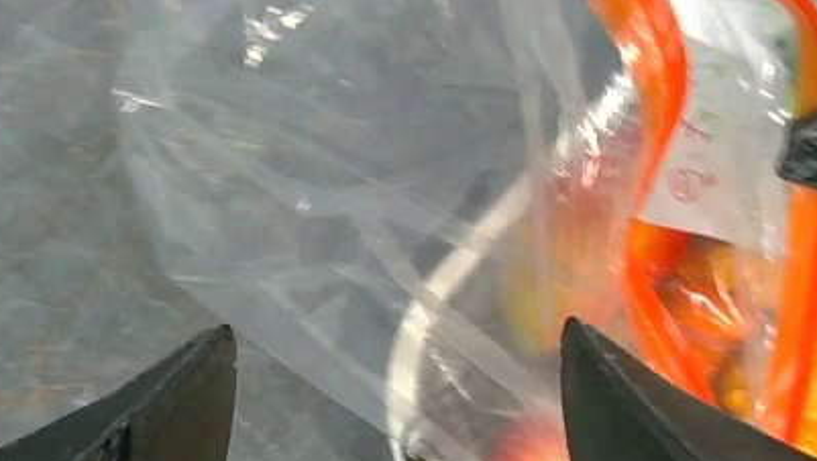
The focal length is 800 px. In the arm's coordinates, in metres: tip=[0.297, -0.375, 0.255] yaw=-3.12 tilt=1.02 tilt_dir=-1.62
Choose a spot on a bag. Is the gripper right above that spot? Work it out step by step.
Bag: at (459, 94)
Going straight down, the gripper lands at: (347, 351)
Offset right in the picture ≈ 0.055 m
Offset up in the picture ≈ 0.128 m
Picture right, in the arm's axes = (cos(yaw), sin(yaw)) = (cos(-3.12), sin(-3.12)) = (-1.000, -0.022)
Picture up, in the arm's axes = (-sin(yaw), cos(yaw)) = (0.022, -1.000)
Move = offset right * picture right + offset up * picture up = 0.055 * (-1.000, -0.022) + 0.128 * (0.022, -1.000) = (-0.052, -0.129) m
Goal = tip + move = (0.297, -0.375) + (-0.052, -0.129) = (0.245, -0.504) m
Length of the move = sqrt((-0.052)^2 + (-0.129)^2) = 0.139 m
Lined up (within 0.02 m)? 0.139 >= 0.02, so no
